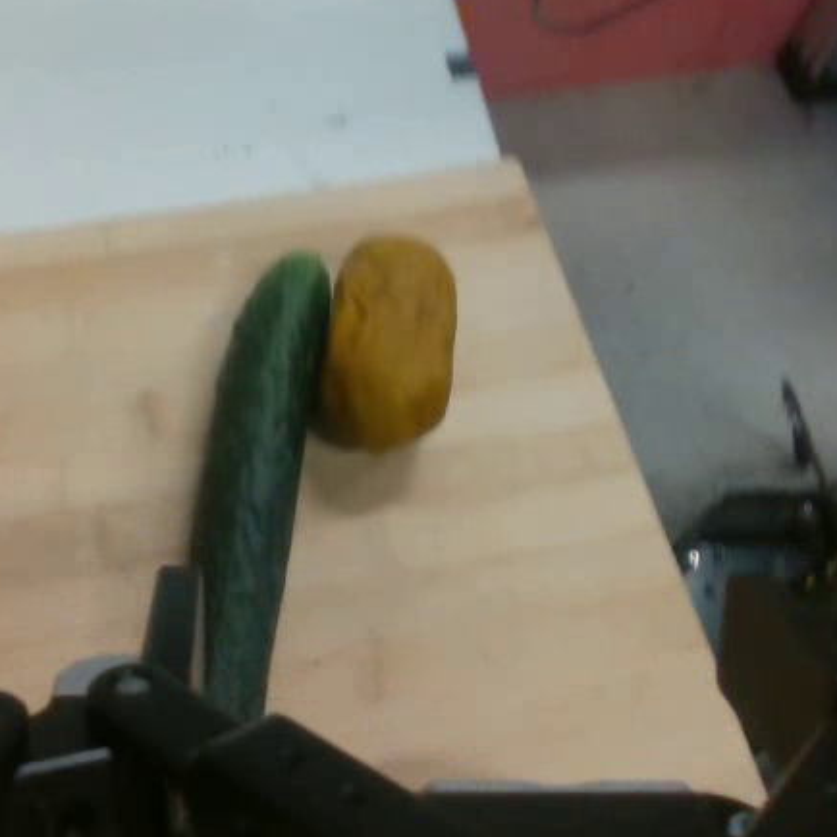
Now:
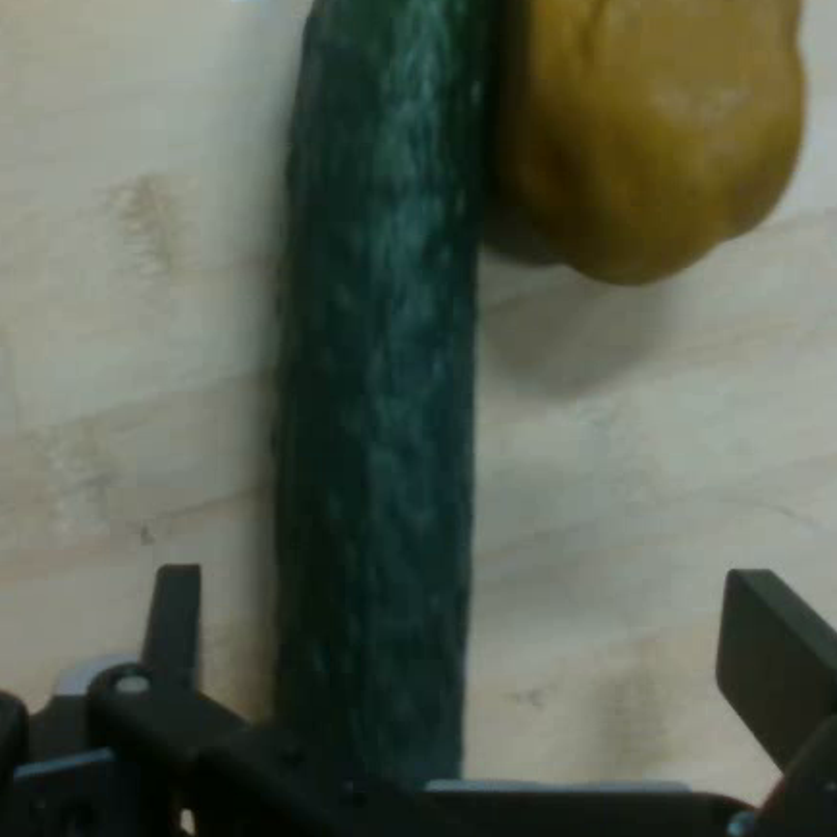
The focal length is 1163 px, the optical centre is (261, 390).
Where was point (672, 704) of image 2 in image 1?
[391, 676]
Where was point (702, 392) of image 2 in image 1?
[423, 521]
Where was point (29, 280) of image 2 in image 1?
[80, 435]
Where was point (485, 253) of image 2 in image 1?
[317, 443]
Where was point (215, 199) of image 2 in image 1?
[181, 404]
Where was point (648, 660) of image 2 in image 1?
[381, 653]
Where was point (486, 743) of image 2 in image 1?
[290, 688]
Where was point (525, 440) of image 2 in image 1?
[328, 537]
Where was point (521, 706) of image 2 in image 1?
[311, 670]
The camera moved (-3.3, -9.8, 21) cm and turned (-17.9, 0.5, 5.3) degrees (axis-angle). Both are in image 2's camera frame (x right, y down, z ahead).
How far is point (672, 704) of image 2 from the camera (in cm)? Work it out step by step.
Match in image 1: (391, 676)
Lens distortion: small
With the camera's turn undone = (391, 676) rotated by (17.9, -0.5, -5.3) degrees = (386, 295)
Shift in y = 295 - 704 = -409 px
Pixels from centre = 295 - 390 = -95 px
Depth = (focal length * move down - pixels from centre * move ahead) / shift = (1163 * (-9.8) - (-95) * 21) / (-409) = (-11397.4 - (-1995)) / (-409) = -9402.4 / (-409) = 23.0 cm
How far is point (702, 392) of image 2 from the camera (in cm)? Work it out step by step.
Match in image 1: (423, 521)
Lens distortion: small
With the camera's turn undone = (423, 521) rotated by (17.9, -0.5, -5.3) degrees = (410, 139)
Shift in x = 410 - 702 = -292 px
Pixels from centre = 410 - 261 = 149 px
Depth = (focal length * move right - pixels from centre * move ahead) / shift = (1163 * (-3.3) - 149 * 21) / (-292) = (-3837.9 - 3129) / (-292) = -6966.9 / (-292) = 23.9 cm
